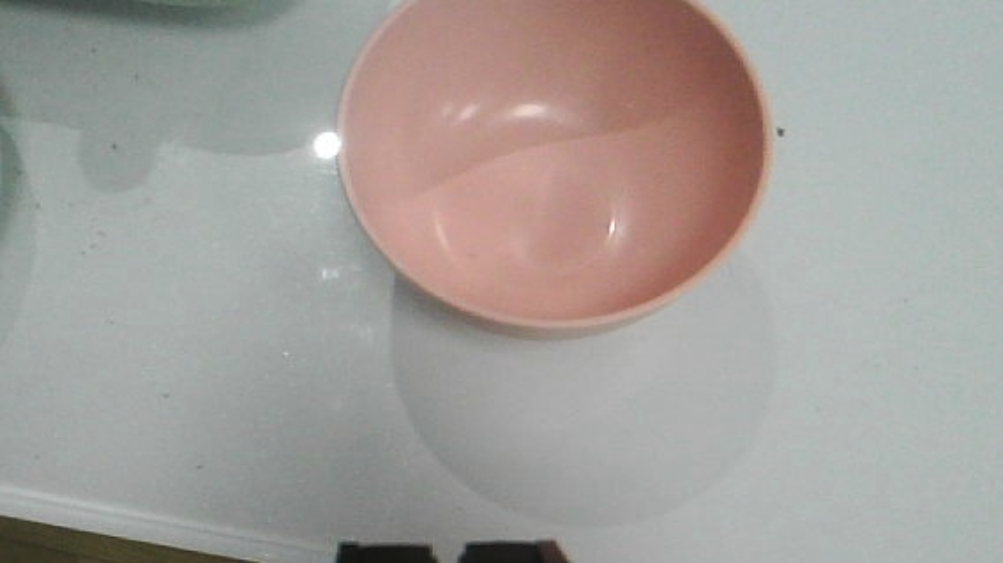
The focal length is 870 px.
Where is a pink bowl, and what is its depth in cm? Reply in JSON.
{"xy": [557, 149], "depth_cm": 32.9}
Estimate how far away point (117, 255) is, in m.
0.33
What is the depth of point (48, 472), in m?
0.30
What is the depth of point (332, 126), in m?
0.35
